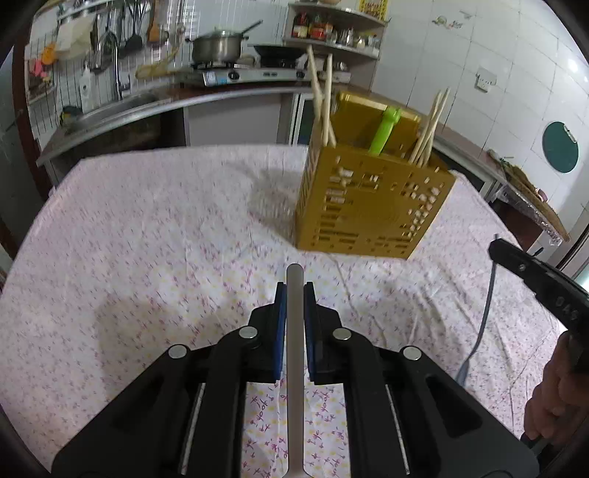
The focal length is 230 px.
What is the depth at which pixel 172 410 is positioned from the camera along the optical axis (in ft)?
0.129

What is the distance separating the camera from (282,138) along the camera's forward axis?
1241 millimetres

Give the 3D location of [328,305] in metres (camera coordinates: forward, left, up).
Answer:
(0.214, -0.034, -0.070)

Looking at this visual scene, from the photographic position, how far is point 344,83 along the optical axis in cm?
151.2

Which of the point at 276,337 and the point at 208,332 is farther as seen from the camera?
the point at 208,332

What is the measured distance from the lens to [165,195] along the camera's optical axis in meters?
0.284

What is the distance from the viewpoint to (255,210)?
0.951ft

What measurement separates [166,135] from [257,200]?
0.852m

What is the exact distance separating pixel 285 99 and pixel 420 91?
41.07 inches

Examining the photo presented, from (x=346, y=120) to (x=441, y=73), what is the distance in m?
1.614

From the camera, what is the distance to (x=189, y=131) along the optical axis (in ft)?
2.599

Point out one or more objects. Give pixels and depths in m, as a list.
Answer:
- grey utensil (295, 353): 0.102 m
- green utensil (385, 131): 0.209 m
- yellow perforated utensil holder (372, 206): 0.216 m

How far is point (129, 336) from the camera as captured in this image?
15.1cm

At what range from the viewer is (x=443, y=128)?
1.082 m

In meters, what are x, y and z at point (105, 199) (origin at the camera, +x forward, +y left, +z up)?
(0.259, 0.292, 0.055)

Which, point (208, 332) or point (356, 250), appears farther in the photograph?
point (356, 250)

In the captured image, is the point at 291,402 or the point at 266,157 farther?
the point at 266,157
